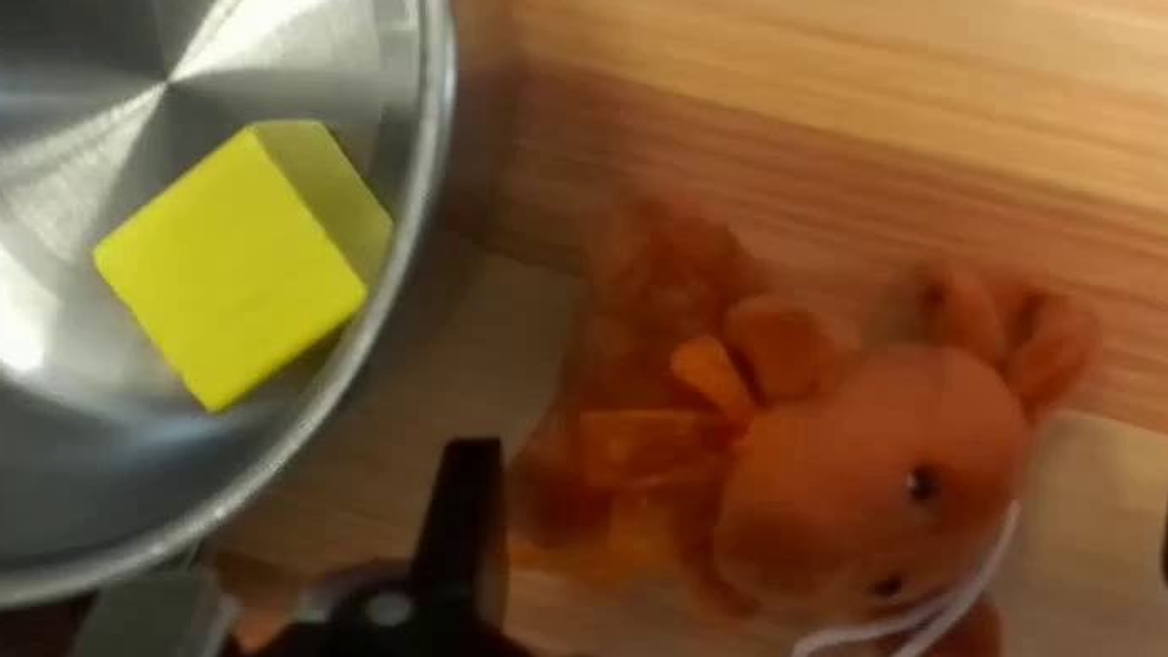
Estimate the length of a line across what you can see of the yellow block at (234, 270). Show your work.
True span ≈ 4.0 cm
Opposite edges: (148, 336), (361, 176)
Apparent span = sqrt((361 - 148)^2 + (336 - 176)^2) = 266 px
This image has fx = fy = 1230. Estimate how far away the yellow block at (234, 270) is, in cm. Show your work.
Distance = focal length * true span / apparent span = 1230 * 4.0 / 266 = 18.5 cm
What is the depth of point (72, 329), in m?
0.206
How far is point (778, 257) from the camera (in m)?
0.197
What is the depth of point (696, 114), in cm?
19.6
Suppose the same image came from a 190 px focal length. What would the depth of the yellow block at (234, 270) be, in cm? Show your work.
Distance = focal length * true span / apparent span = 190 * 4.0 / 266 = 2.9 cm
